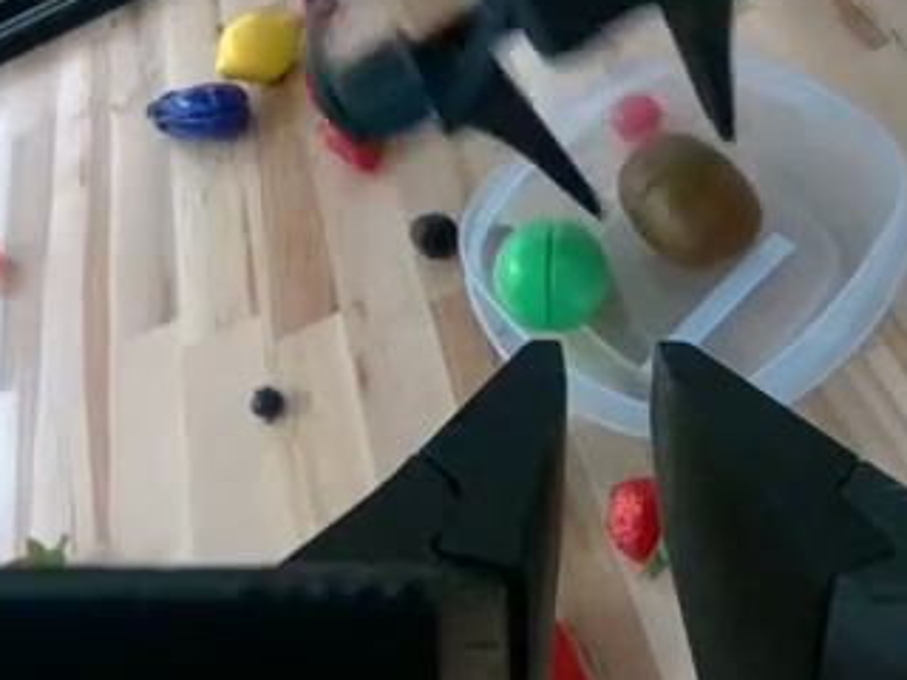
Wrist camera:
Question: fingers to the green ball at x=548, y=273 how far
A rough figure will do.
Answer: Measured from the fingertips, the green ball at x=548, y=273 is 0.27 m away.

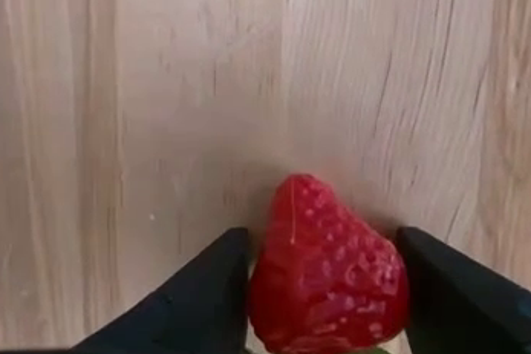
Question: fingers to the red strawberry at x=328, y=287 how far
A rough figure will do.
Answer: Measured from the fingertips, the red strawberry at x=328, y=287 is 0.03 m away.

